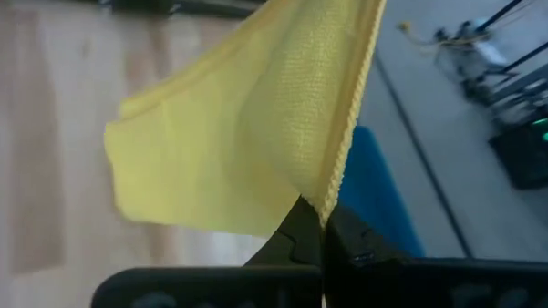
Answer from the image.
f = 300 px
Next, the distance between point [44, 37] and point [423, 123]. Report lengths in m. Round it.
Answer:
2.1
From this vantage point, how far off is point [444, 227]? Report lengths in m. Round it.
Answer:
1.7
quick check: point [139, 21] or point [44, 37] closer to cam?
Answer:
point [44, 37]
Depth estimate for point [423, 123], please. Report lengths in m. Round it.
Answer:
2.0
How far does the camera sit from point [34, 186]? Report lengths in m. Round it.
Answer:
0.4
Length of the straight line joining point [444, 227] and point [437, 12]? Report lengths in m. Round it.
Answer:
2.2
